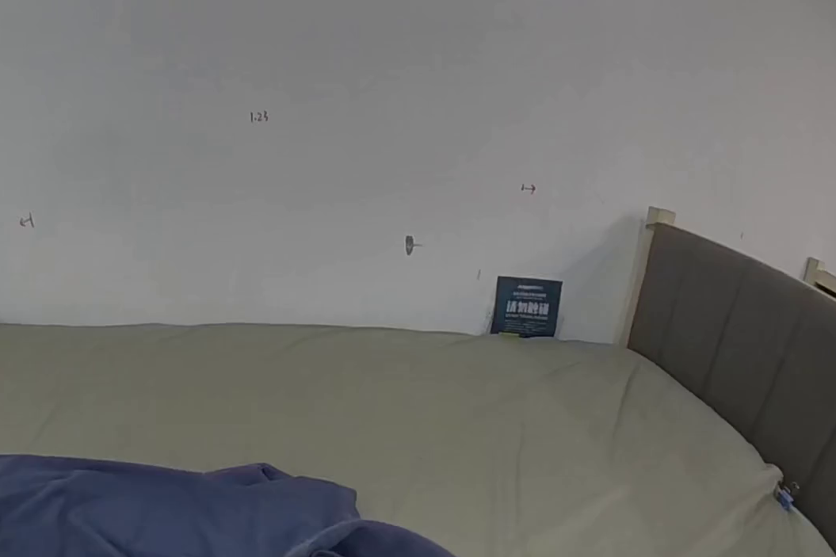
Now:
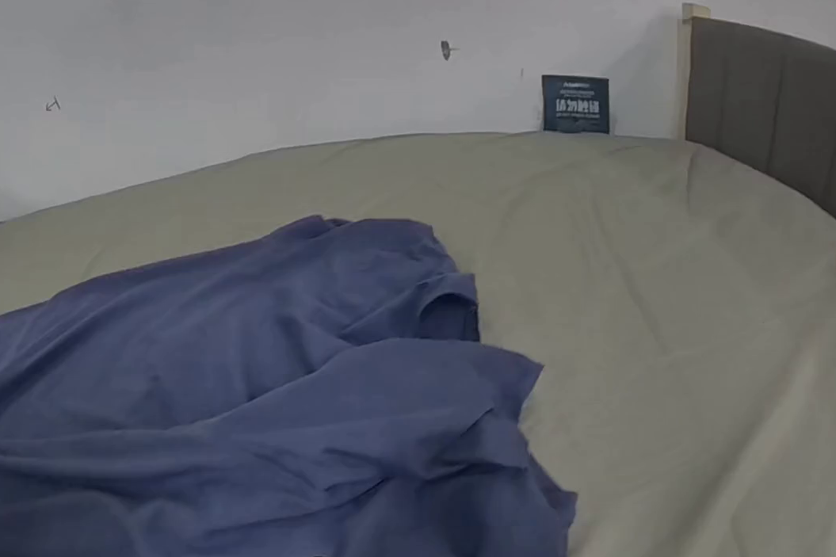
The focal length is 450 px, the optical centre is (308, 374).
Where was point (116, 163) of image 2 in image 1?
[77, 296]
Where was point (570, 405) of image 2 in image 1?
out of view
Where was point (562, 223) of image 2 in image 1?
[478, 481]
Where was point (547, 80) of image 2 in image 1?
[502, 281]
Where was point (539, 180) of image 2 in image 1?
[469, 415]
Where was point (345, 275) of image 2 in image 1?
[258, 536]
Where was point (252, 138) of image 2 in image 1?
[209, 302]
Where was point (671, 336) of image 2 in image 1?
out of view
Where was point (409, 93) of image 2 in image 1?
[365, 284]
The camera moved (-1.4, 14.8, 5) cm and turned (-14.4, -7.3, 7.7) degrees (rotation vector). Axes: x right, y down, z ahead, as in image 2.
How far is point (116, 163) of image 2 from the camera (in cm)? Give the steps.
Match in image 1: (77, 296)
Lens distortion: too large to triangulate
Depth by eye ≈ 103.4 cm
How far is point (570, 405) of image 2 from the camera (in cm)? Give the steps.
Match in image 1: out of view, so can't triangulate
Depth by eye ≈ 28.5 cm
